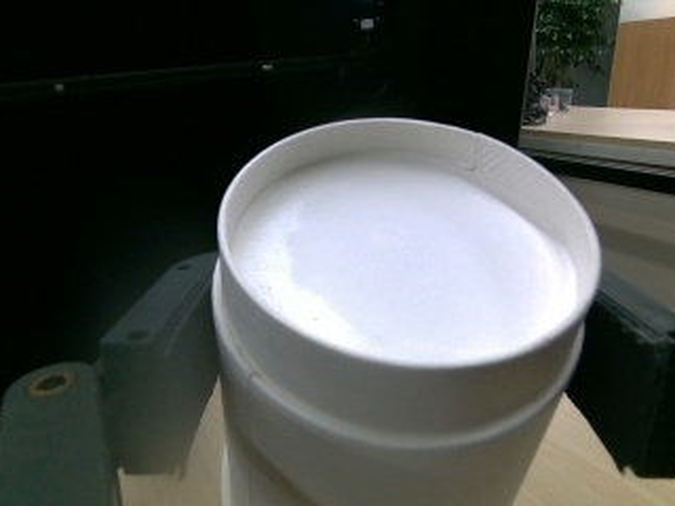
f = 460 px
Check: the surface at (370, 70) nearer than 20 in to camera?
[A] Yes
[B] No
[B] No

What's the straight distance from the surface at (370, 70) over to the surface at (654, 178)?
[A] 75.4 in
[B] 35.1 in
[B] 35.1 in

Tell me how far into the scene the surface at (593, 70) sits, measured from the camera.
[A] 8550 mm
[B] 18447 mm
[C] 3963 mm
[C] 3963 mm

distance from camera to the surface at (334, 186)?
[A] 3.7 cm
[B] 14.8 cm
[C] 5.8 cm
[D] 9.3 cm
[D] 9.3 cm

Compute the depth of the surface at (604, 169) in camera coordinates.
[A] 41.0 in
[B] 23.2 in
[A] 41.0 in

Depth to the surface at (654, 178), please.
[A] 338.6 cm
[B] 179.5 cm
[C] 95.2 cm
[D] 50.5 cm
[C] 95.2 cm

